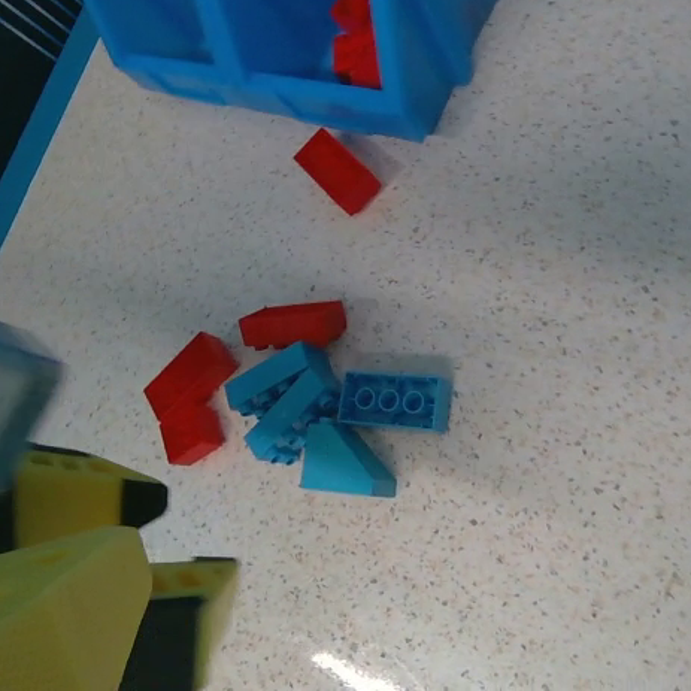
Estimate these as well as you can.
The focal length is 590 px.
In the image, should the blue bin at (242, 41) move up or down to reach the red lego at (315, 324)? Down.
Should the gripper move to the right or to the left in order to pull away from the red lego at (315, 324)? Right.
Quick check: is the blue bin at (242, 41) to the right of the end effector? Nope.
